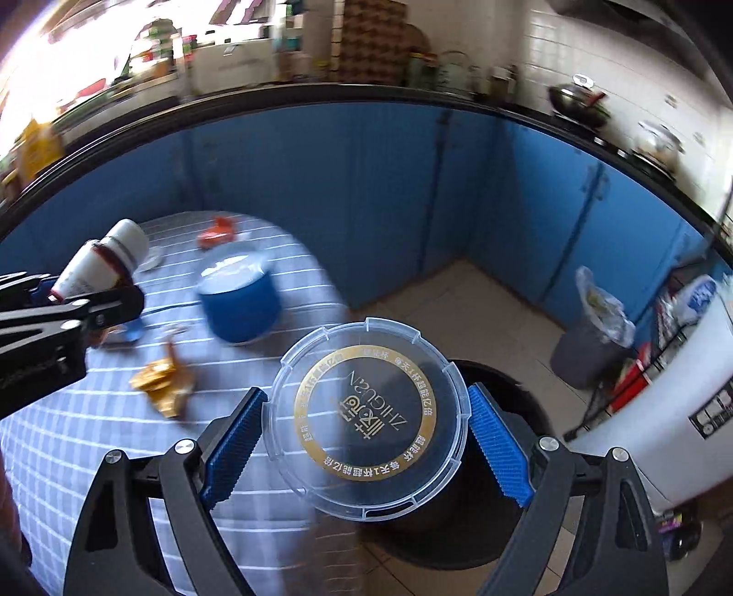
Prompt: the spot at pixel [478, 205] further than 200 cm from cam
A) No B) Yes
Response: A) No

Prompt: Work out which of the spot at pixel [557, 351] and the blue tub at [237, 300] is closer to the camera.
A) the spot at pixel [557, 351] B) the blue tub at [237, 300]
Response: B) the blue tub at [237, 300]

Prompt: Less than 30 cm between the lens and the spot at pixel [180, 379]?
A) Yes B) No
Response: A) Yes

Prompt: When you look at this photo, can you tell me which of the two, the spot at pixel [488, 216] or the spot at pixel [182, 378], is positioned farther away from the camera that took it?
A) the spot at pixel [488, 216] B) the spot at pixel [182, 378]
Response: A) the spot at pixel [488, 216]

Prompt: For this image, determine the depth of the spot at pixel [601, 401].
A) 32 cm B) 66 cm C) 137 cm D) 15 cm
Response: B) 66 cm

